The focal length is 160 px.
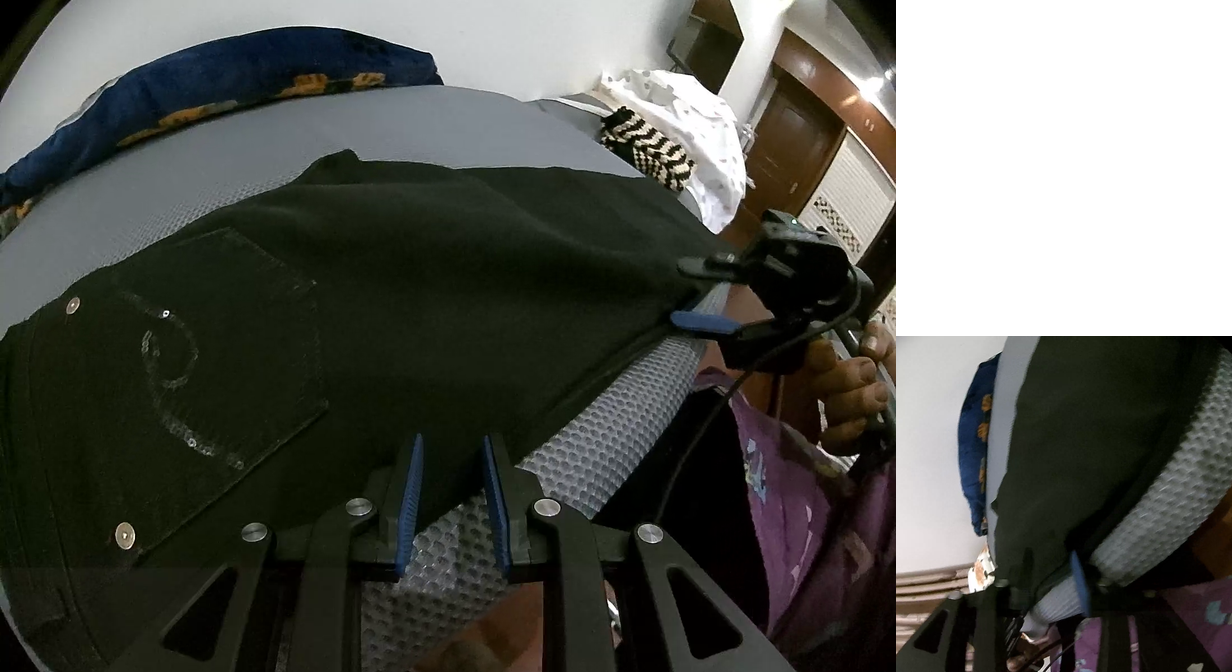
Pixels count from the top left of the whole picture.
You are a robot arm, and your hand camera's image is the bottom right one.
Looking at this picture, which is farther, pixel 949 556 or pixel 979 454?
pixel 949 556

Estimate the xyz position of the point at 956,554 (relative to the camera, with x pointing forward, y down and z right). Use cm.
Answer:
(96.2, 37.9, -80.8)

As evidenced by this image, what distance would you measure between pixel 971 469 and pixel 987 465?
2.51 inches

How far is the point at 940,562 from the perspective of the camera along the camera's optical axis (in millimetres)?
925

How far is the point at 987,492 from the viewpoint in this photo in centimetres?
61.1

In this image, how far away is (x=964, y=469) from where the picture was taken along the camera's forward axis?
0.48 metres

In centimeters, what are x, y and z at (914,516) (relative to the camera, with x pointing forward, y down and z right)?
(57.1, 5.6, -79.7)

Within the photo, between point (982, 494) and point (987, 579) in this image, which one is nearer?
point (982, 494)

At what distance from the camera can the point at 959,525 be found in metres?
0.79

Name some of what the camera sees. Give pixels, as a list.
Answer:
- black cloth (1090,439)

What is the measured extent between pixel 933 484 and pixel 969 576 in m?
0.74

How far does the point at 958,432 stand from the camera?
1.300 feet

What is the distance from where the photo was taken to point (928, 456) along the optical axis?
449mm

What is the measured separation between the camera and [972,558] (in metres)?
1.09

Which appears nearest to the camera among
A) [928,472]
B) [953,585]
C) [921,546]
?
[928,472]

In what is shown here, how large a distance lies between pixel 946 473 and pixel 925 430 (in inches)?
8.88

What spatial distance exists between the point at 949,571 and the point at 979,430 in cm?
118.9

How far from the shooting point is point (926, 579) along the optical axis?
31.52 inches
